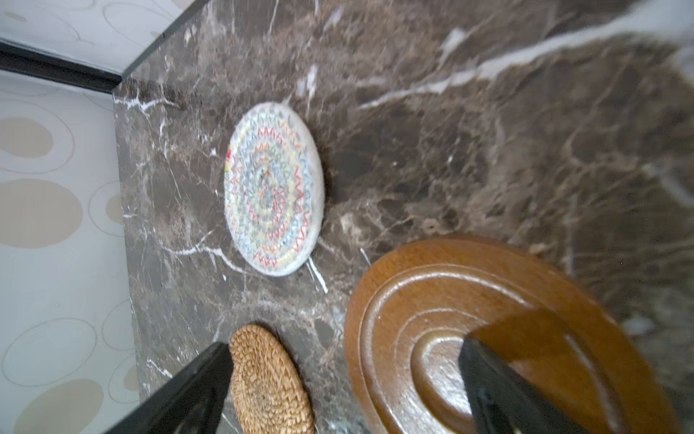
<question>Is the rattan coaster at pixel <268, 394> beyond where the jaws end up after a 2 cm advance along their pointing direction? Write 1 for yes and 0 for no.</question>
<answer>1</answer>
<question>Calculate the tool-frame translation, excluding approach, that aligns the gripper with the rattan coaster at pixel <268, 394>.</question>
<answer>Go 5.8 cm left and 10.9 cm down.</answer>
